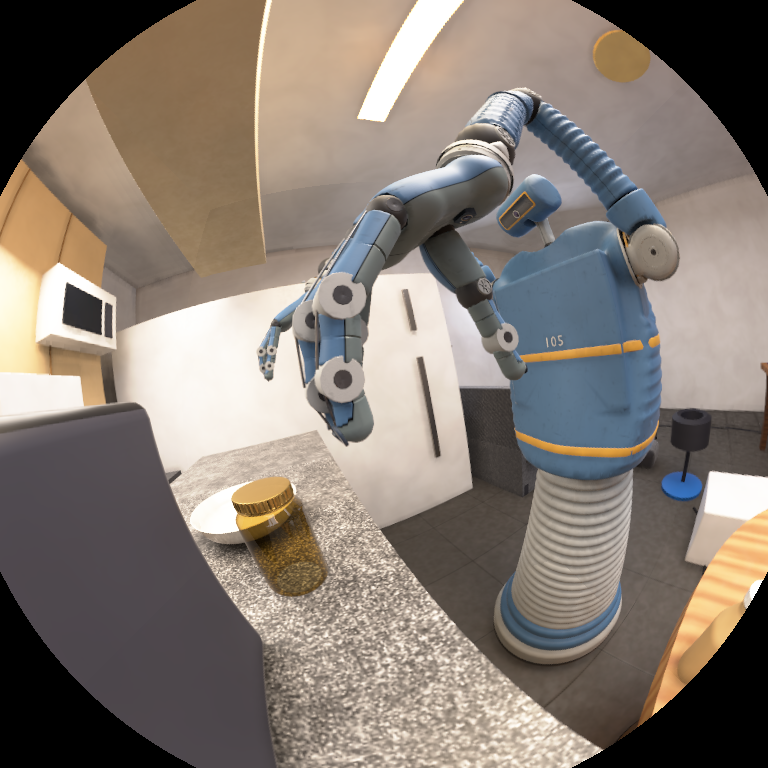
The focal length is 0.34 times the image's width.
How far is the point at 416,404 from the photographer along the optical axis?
1.921m

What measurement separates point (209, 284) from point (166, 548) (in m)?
2.831

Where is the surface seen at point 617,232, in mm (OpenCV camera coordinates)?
(493, -320, 314)

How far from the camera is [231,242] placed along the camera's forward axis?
916 millimetres

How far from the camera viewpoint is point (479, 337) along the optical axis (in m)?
3.233

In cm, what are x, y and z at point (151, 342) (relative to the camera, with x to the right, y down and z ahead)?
(-160.1, -28.6, 124.5)

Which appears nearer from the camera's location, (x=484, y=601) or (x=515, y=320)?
(x=515, y=320)

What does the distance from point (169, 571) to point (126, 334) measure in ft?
6.737

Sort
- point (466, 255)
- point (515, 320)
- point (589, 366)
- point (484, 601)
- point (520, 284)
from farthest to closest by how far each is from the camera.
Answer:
point (484, 601), point (515, 320), point (520, 284), point (589, 366), point (466, 255)

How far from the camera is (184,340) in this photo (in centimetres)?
134.4

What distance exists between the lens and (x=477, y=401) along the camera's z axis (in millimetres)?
2093

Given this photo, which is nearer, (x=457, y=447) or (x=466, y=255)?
(x=466, y=255)

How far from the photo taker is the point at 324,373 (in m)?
0.127

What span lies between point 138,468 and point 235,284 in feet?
8.910

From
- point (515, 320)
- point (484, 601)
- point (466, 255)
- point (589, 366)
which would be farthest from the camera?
point (484, 601)

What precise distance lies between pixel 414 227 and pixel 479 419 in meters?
2.158

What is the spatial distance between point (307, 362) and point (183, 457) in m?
1.830

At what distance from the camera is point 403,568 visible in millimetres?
299

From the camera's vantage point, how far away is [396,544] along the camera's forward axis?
5.173 ft

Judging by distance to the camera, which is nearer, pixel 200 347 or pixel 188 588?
pixel 188 588

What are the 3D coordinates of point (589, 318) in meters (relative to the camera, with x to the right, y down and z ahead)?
(0.439, -0.140, 0.415)

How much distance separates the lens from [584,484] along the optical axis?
1.555 feet

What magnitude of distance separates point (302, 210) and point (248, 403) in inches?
64.48
